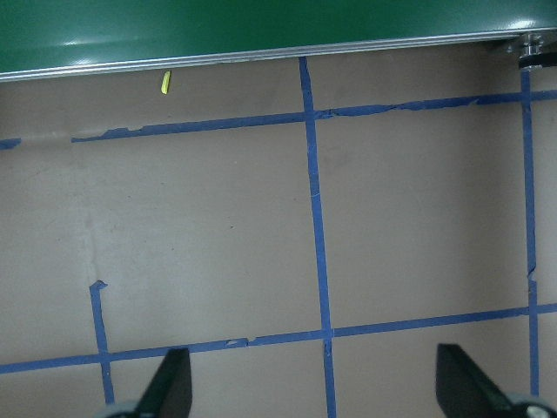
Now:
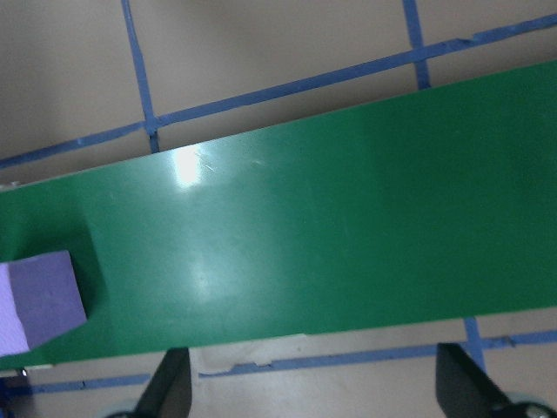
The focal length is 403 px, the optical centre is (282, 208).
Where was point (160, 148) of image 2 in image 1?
out of view
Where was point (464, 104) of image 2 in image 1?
out of view
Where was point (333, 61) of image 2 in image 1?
out of view
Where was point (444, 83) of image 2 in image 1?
out of view
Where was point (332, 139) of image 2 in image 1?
out of view
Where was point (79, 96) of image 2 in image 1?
out of view
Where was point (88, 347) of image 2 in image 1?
out of view
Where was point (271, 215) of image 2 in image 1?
out of view
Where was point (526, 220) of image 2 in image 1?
out of view
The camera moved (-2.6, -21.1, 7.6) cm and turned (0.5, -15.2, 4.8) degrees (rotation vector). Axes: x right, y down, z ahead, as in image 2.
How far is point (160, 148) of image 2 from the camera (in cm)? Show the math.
In image 1: out of view, so can't triangulate
Depth by eye ~ 37.7 cm
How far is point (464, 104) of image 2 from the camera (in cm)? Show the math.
In image 1: out of view, so can't triangulate
Depth by eye ~ 26.0 cm
